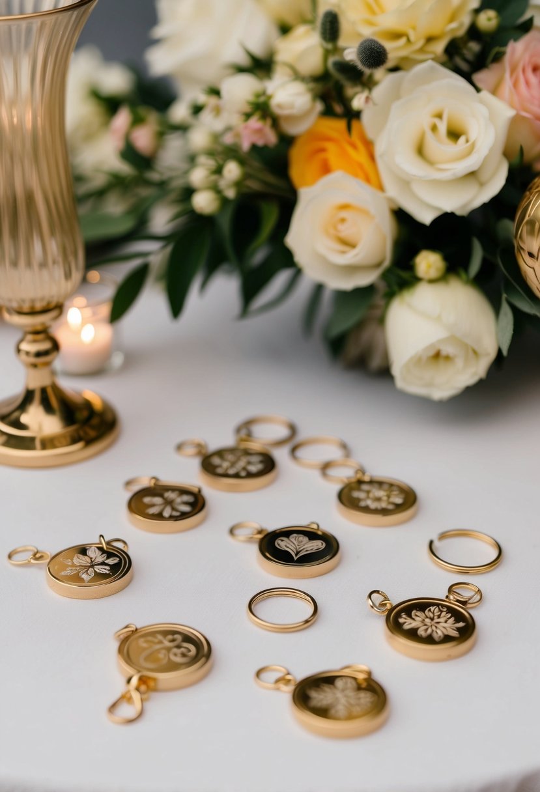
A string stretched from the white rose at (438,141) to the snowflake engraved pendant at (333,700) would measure 22 centimetres.
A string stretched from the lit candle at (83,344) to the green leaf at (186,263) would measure 6 centimetres.
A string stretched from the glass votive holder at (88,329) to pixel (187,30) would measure 14 centimetres.
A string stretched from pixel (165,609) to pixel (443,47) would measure 24 centimetres.
